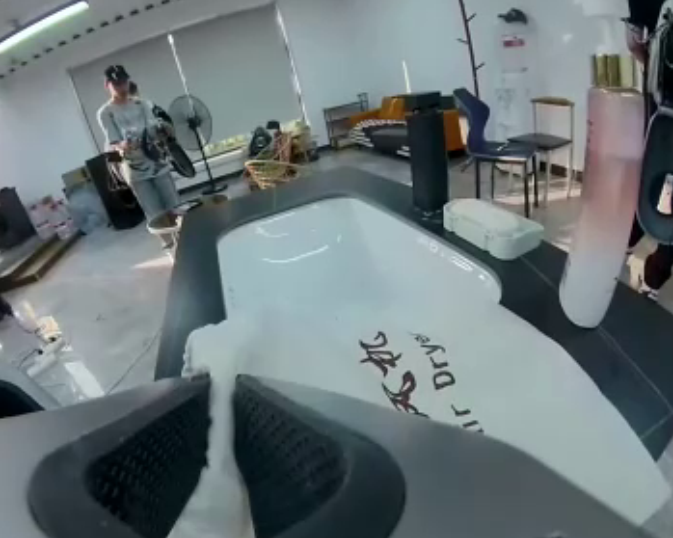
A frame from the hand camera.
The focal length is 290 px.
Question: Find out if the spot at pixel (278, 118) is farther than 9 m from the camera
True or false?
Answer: False.

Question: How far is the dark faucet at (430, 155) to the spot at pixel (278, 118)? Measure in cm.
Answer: Around 456.9 cm.

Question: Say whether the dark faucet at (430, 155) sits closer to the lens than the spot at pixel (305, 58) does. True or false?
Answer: True.

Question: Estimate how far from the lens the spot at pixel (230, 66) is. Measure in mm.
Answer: Around 3611 mm.

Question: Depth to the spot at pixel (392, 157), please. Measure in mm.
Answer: Around 3654 mm.

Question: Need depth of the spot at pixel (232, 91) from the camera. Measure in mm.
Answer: Around 3787 mm.

